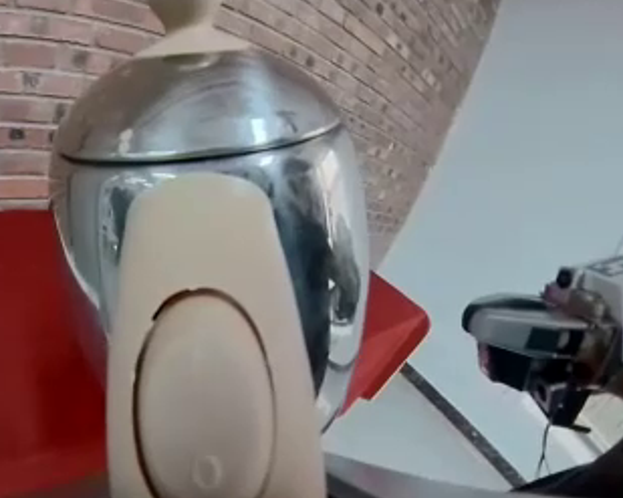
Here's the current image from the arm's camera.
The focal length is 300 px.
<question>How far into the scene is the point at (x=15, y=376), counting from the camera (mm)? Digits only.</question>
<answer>221</answer>
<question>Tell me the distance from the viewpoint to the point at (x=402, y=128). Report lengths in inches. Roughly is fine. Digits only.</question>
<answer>56</answer>
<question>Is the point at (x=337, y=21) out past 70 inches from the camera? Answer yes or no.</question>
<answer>No</answer>
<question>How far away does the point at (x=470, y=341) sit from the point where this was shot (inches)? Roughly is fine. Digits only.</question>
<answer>64</answer>
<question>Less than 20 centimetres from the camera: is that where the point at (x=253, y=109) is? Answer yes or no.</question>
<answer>Yes</answer>
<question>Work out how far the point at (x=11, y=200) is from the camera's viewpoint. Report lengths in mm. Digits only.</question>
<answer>479</answer>
